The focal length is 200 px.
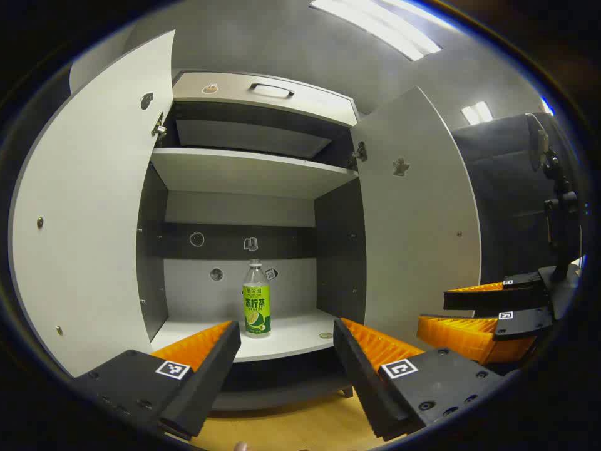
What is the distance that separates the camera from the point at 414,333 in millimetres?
284

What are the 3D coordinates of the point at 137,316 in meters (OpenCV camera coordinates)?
(-0.281, 0.180, 0.227)

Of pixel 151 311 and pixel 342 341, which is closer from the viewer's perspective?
pixel 342 341

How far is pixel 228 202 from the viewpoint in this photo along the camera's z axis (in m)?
0.587

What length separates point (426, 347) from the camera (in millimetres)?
250

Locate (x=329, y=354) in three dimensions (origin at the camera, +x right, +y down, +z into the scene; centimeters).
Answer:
(10.6, 48.5, 53.5)

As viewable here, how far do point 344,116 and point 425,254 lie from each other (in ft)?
1.498

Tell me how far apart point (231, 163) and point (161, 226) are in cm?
28.6

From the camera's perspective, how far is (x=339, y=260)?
55.5 centimetres

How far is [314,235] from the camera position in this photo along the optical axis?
26.90 inches

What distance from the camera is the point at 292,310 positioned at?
61.8 cm

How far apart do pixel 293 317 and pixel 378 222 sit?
0.418 m

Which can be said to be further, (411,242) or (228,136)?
(228,136)

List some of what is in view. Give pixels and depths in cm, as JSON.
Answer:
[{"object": "bottle", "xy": [256, 299], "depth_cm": 40.6}]

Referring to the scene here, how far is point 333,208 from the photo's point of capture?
59.7 cm

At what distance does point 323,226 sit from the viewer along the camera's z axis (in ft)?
2.114

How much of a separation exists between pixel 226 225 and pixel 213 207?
0.073 m
